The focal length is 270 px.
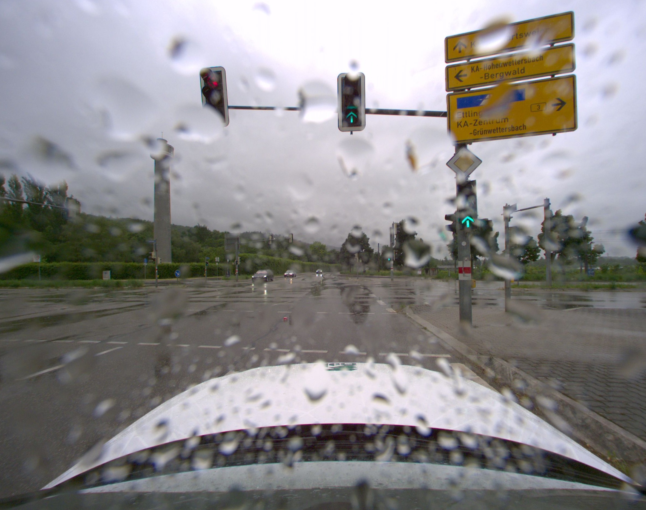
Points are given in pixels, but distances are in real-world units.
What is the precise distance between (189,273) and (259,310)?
43.7 meters

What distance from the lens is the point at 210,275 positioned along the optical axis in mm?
52339

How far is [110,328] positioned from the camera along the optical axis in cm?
708

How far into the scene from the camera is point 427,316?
768 cm

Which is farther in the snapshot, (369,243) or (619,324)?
(369,243)

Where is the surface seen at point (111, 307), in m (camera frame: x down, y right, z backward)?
(2.20, -8.89, -11.43)

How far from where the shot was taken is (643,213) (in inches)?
227

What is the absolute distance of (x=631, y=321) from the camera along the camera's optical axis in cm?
665

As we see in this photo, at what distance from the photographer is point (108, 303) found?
1268 cm

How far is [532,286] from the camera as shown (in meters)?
15.6

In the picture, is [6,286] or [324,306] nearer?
[324,306]

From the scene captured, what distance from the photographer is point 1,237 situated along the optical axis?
250ft

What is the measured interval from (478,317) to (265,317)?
243 inches

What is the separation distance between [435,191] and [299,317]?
512cm

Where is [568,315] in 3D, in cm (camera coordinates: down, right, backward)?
(177, 728, -759)

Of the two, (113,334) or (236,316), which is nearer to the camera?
(113,334)

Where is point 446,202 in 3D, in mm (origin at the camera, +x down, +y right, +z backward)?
(-1295, 3093, -6548)

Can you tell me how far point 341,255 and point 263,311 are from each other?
180ft

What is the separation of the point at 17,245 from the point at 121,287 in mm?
85488

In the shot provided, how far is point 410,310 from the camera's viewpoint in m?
8.54

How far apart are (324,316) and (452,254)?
34.7 m

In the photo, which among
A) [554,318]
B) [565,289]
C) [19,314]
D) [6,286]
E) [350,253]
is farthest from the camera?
[350,253]

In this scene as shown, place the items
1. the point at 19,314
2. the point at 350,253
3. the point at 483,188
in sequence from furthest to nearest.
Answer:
the point at 350,253 → the point at 19,314 → the point at 483,188
